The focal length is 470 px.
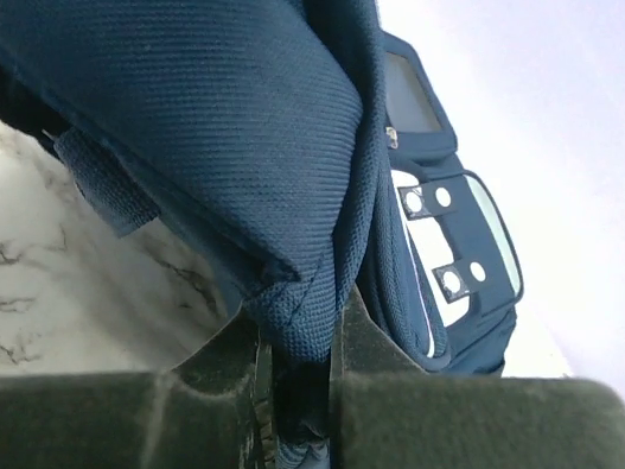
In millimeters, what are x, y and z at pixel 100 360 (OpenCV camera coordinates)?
(-124, 74, 277)

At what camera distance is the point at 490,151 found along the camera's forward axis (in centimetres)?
61.0

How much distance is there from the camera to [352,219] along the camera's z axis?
10.6 centimetres

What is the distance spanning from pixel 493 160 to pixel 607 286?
0.794ft

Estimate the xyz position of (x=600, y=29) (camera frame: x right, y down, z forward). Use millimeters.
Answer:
(316, -225, 487)

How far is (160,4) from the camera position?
7.3 cm

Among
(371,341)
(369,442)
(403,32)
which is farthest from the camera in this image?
(403,32)

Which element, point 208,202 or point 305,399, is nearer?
point 208,202

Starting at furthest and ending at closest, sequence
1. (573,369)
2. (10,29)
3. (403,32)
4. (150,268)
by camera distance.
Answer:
(573,369), (403,32), (150,268), (10,29)

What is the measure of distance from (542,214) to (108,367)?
56.4cm

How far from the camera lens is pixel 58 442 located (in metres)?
0.032

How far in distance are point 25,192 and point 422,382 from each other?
312 millimetres

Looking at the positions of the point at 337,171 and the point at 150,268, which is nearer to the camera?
the point at 337,171

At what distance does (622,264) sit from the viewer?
0.604 meters

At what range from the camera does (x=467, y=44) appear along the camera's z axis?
557 millimetres

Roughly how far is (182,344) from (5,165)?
0.154m

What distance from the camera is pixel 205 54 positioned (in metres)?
0.075

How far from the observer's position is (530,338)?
2.240 ft

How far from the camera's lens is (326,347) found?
95 mm

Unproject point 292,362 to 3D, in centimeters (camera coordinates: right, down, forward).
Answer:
(-0.4, 2.6, 9.3)

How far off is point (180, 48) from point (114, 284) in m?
0.257

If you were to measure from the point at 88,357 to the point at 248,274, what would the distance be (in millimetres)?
228

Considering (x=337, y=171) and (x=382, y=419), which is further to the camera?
(x=337, y=171)
